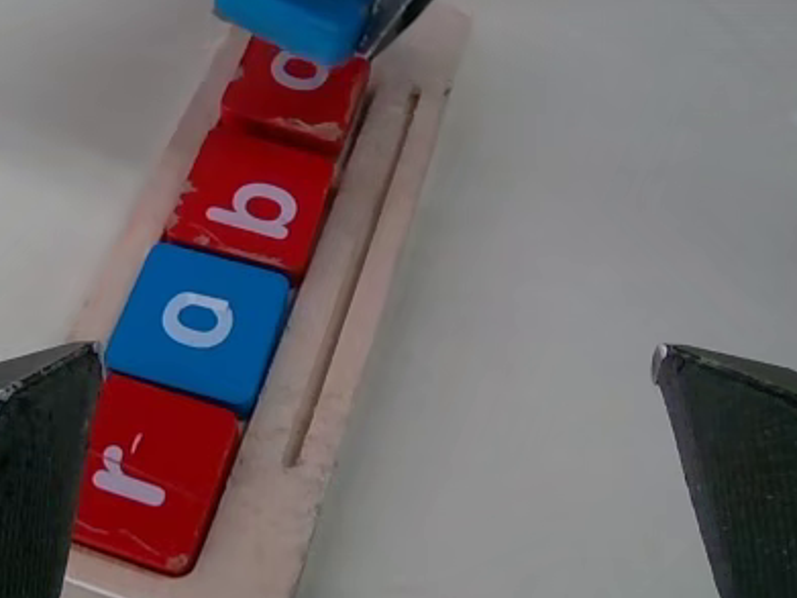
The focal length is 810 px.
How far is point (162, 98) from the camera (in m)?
0.211
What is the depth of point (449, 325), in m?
0.181
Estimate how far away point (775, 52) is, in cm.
22.6
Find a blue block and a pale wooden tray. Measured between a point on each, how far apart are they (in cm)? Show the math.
Blue block: pixel (196, 331), depth ≈ 16.6 cm
Pale wooden tray: pixel (237, 594), depth ≈ 14.6 cm
Offset across the image ≈ 4.9 cm
Depth offset = 16.6 - 14.6 = 2.0 cm
Total distance = √(offset across the image² + depth offset²) = √(4.9² + 2.0²) = 5.3 cm
